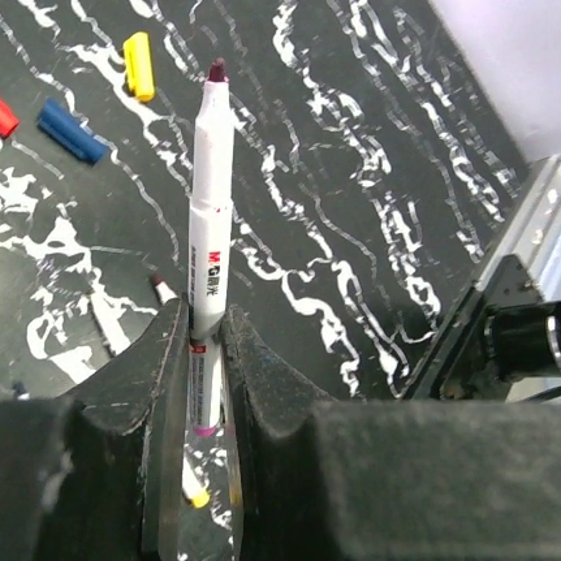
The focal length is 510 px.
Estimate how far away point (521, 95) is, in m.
0.583
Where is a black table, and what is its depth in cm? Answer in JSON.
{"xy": [389, 197], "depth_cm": 42.9}
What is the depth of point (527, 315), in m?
0.420
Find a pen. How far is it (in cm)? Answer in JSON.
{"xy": [208, 215], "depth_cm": 11.6}
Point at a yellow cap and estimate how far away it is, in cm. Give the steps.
Location: (139, 65)
Edge pixels: (134, 33), (142, 102)
Apparent size = sqrt((142 - 134)^2 + (102 - 33)^2) = 69 px
Physical size: about 4.4 cm
Distance = focal length * physical size / apparent size = 510 * 4.4 / 69 = 32.5 cm
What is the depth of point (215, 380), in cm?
15.5
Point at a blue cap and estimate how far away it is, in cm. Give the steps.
Location: (72, 132)
Edge pixels: (40, 109), (101, 158)
Apparent size = sqrt((101 - 40)^2 + (158 - 109)^2) = 78 px
Physical size: about 4.1 cm
Distance = focal length * physical size / apparent size = 510 * 4.1 / 78 = 26.8 cm
